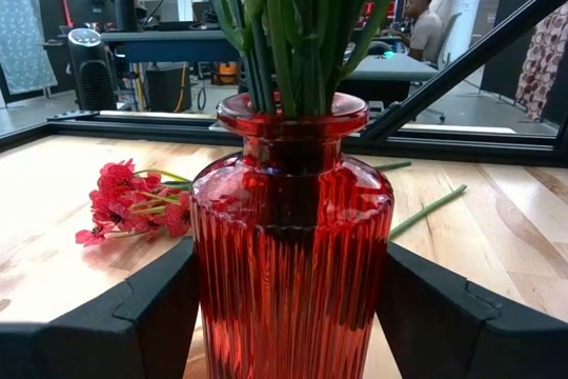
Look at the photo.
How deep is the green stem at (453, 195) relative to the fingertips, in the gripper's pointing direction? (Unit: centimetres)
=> about 20.8 cm
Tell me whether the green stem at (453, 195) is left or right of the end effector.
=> right
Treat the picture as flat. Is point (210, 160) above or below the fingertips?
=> above
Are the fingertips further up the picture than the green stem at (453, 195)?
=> no
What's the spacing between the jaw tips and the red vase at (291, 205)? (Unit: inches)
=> about 1.5 in
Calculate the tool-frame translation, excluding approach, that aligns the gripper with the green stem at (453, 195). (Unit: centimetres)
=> right by 18.0 cm; down by 5.7 cm
